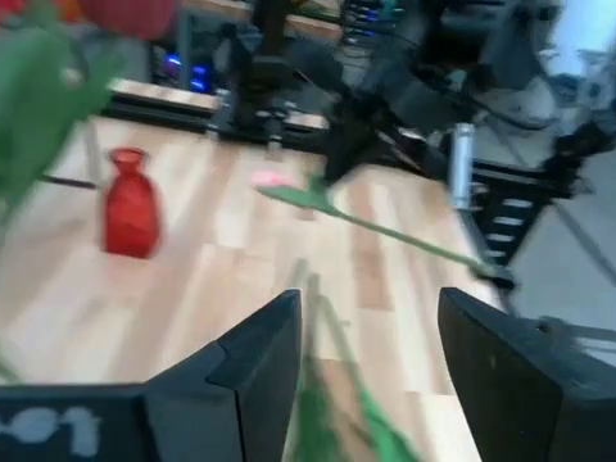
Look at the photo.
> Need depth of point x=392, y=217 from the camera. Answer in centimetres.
62.3 cm
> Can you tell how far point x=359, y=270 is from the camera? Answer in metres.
0.511 m
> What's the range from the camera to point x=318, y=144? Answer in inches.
29.5 in
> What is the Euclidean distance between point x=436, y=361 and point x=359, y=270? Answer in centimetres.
14.5 cm
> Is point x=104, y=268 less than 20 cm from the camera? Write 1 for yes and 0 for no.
0
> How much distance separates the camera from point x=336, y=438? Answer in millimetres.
331 mm
